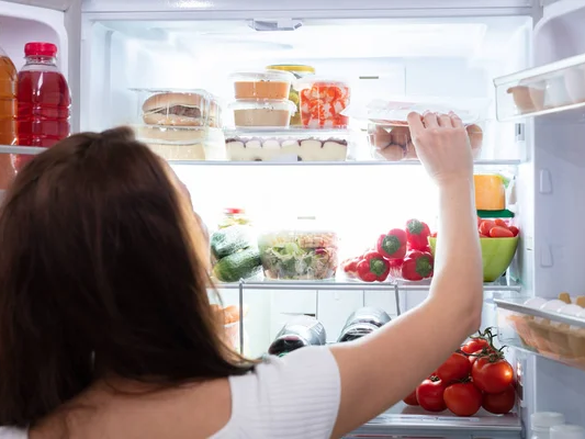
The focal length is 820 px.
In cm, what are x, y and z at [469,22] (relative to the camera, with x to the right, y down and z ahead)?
(45, -50, 208)

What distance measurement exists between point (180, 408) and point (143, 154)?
329mm

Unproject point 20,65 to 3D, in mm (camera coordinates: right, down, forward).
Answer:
(-726, -411, 2180)

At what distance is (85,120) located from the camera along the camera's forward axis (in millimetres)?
2137

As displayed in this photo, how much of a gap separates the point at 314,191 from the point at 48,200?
1644mm

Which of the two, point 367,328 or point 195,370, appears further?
point 367,328

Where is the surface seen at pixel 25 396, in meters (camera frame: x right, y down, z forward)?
(-0.35, 0.23, 1.07)

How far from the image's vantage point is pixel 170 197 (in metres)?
1.04

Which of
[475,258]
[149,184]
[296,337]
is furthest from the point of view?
[296,337]

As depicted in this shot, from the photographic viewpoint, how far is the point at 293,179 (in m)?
2.60

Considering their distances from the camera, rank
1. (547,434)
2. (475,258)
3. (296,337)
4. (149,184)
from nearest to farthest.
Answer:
1. (149,184)
2. (475,258)
3. (547,434)
4. (296,337)

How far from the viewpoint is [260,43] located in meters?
2.42

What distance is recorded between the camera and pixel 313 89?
2255 millimetres

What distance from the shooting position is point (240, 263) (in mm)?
2303

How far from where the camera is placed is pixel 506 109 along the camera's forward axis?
1803 millimetres

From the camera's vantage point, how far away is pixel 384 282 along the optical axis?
2.16m

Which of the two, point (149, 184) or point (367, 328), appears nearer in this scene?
point (149, 184)

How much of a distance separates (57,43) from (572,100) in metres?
1.26

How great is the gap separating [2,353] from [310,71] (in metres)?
1.57

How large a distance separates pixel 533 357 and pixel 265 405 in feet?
3.84

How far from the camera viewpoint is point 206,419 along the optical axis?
1039 mm

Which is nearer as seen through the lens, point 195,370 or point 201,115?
point 195,370

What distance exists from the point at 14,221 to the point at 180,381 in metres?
0.29
